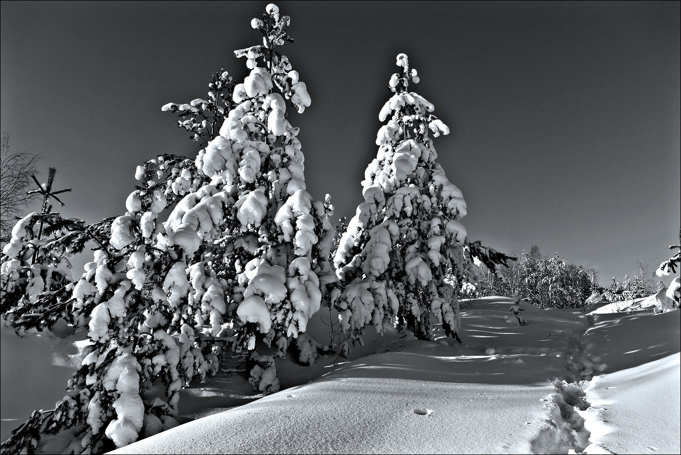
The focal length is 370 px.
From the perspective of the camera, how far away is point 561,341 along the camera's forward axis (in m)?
9.52

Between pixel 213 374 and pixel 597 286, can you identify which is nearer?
pixel 213 374

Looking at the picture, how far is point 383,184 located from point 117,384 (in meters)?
7.81

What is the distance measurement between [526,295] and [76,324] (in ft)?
119

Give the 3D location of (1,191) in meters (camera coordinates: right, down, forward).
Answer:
(-12.12, -1.30, 13.09)

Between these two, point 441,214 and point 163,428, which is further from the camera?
point 441,214

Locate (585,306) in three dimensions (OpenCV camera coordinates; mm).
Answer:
(16308, 5253, 24375)

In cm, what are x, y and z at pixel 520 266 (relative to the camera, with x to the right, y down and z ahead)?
(2198, 479, 4478)

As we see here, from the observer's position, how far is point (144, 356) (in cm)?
559

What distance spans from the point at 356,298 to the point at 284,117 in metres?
4.50

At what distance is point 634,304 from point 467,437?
65.4 feet

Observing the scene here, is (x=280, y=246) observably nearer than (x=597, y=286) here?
Yes

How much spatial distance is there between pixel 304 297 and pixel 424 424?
3234 millimetres

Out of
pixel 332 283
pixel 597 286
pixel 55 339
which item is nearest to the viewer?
pixel 55 339

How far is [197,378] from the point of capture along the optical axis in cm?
730

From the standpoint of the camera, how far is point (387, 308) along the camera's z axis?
363 inches

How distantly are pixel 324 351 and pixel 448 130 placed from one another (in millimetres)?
7119

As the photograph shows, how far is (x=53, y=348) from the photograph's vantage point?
6.24 metres

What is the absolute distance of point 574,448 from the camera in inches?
140

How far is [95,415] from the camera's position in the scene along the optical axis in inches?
189

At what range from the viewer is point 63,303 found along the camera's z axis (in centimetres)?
571

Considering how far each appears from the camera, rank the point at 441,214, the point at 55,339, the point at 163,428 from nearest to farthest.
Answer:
the point at 163,428 → the point at 55,339 → the point at 441,214

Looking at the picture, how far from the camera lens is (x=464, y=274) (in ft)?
38.0
